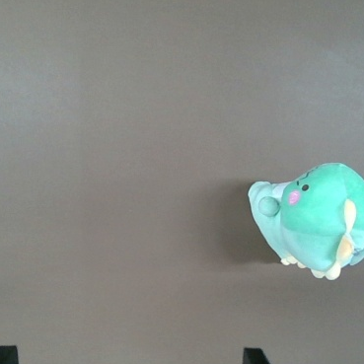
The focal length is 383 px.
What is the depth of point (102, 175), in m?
0.572
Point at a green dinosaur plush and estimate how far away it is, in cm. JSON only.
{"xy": [315, 220], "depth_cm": 41.3}
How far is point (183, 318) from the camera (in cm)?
61.9
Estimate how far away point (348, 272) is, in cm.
60.9
